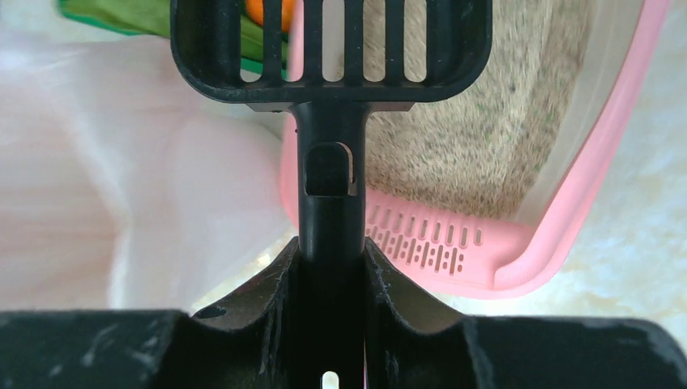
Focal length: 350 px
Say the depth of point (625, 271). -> Point (625, 271) sits about 35.4 cm away.
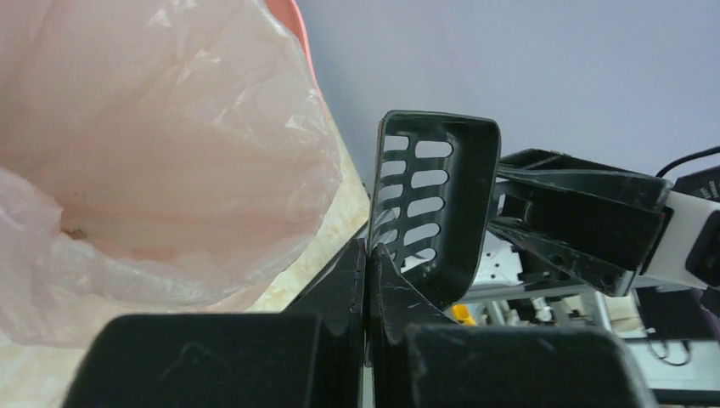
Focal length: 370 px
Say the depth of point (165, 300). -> Point (165, 300) sits about 16.9 cm away.
